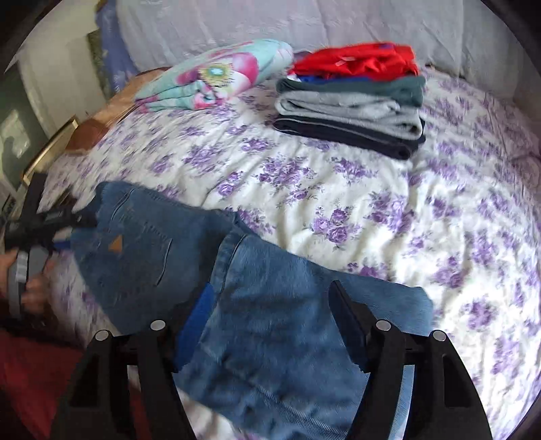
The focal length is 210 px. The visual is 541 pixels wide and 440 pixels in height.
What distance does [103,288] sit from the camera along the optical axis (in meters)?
0.172

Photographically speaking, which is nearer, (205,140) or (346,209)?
(346,209)

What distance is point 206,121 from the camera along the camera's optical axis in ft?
1.255

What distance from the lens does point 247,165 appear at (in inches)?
11.74

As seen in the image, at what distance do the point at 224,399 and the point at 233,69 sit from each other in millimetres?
603

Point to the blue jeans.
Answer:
[257, 291]

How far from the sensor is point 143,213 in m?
0.228

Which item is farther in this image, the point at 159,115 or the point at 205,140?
the point at 159,115

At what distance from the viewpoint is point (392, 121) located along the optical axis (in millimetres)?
255

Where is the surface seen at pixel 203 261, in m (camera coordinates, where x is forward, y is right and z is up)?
(0.188, -0.065, -0.030)

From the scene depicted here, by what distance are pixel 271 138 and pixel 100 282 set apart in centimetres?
33.4

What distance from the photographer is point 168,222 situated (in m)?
0.218

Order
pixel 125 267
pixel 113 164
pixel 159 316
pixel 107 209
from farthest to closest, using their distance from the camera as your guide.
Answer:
pixel 113 164 → pixel 107 209 → pixel 125 267 → pixel 159 316

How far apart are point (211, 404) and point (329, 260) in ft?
0.556

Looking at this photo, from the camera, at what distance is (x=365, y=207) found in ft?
0.742

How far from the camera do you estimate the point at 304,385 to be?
0.114 meters

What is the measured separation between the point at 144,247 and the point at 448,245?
0.358 metres

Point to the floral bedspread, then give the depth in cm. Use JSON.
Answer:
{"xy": [338, 190], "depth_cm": 24.4}

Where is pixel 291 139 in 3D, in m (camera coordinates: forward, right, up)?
(0.325, 0.032, 0.152)
